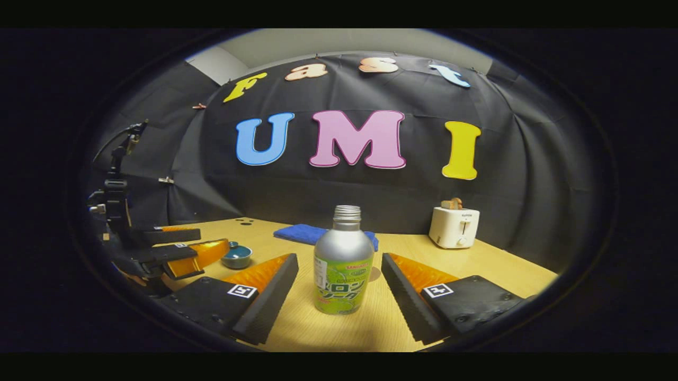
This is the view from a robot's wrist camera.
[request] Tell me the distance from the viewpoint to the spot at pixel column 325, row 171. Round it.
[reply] 23 inches
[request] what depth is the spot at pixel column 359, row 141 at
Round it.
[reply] 21 inches
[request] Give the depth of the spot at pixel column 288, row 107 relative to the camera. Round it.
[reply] 21 inches
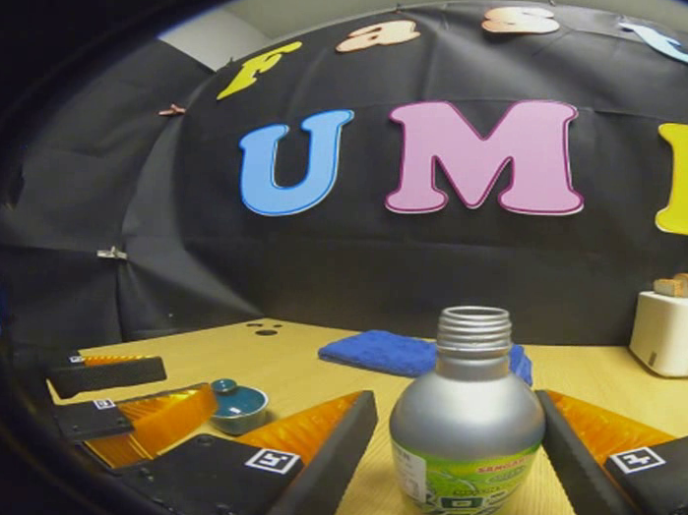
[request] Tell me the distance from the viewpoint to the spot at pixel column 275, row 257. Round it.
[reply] 28 inches
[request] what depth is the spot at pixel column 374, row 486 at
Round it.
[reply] 6 inches
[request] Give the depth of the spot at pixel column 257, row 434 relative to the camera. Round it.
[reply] 4 inches
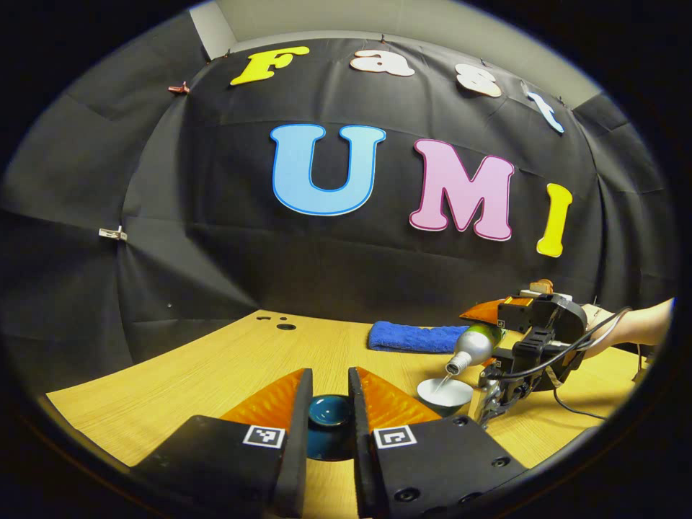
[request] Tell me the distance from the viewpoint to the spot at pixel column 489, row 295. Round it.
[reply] 27 inches
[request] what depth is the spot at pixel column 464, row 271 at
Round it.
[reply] 27 inches
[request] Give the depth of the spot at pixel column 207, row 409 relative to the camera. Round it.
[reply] 8 inches
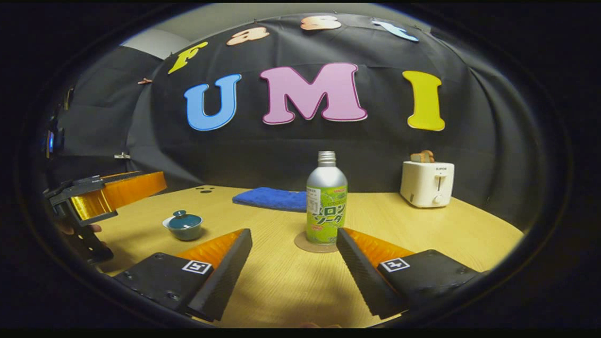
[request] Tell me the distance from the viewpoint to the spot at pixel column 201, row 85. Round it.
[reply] 20 inches
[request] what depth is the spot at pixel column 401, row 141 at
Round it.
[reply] 19 inches
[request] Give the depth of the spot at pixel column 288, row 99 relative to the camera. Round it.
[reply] 20 inches
